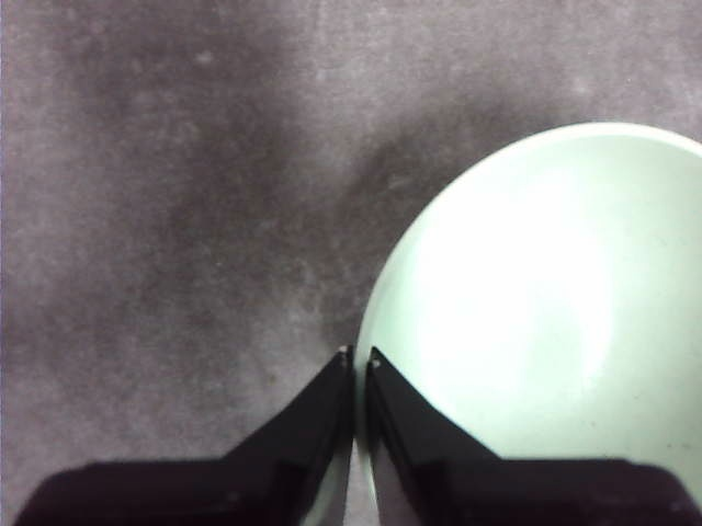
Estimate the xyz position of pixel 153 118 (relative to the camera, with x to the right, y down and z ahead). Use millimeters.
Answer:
(-70, -49, 170)

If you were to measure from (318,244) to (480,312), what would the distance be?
62 mm

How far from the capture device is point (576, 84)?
21.3 centimetres

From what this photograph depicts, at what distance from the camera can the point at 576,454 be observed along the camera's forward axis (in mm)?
162

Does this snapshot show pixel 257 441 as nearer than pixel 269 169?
Yes

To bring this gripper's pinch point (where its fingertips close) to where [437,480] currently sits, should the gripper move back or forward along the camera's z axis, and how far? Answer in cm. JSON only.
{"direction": "back", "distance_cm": 6.3}

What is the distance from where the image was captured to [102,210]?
0.538 feet

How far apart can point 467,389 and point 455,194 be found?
0.233 feet

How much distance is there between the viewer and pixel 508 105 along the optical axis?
204 mm

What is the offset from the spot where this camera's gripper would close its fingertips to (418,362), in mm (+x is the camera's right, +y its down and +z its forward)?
(17, 1, 32)

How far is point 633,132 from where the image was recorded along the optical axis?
125mm

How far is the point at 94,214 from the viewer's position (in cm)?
16.3

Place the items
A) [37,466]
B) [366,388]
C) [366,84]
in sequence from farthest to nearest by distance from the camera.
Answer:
[366,84]
[37,466]
[366,388]

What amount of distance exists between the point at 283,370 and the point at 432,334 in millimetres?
54

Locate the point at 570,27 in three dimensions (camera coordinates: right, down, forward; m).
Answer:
(0.091, -0.102, 0.215)

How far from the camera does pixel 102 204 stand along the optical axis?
0.539ft

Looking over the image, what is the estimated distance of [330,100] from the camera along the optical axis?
0.186m

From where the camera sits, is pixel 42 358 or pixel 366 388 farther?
pixel 42 358

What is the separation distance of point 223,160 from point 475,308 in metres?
0.101

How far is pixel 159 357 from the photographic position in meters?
0.164

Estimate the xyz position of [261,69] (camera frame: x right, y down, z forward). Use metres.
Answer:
(-0.035, -0.071, 0.181)

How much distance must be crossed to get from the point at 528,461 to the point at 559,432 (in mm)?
123

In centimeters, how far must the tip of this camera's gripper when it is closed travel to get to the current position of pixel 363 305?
6.1

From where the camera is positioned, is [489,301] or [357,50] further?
[357,50]

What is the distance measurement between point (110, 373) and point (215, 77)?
10.6 centimetres

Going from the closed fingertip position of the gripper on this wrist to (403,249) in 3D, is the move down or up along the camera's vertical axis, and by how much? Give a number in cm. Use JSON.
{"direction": "up", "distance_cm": 3.3}

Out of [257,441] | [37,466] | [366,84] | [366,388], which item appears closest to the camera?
[257,441]
